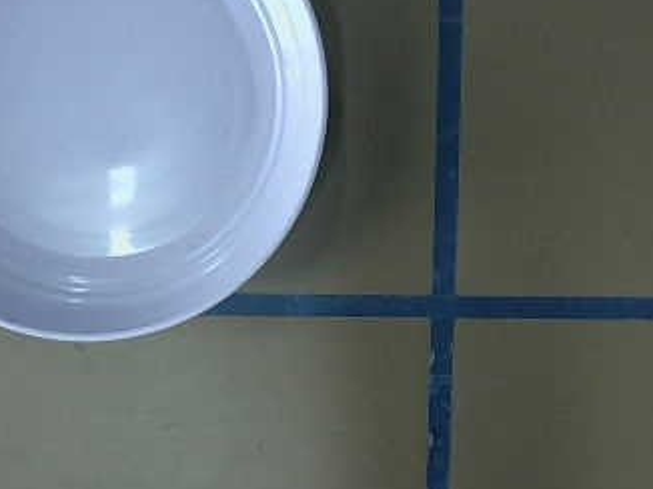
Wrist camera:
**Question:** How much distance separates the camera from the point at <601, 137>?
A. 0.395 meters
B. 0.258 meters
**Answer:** A

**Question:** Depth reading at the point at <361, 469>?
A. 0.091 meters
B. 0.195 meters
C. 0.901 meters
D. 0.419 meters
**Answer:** D

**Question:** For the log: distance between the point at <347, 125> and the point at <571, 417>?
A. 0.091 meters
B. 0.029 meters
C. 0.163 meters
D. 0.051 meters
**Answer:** C

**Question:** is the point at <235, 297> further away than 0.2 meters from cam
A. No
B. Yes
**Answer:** B

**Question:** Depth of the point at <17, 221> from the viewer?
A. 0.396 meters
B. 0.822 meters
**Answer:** A

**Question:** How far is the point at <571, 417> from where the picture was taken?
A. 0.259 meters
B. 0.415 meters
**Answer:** B

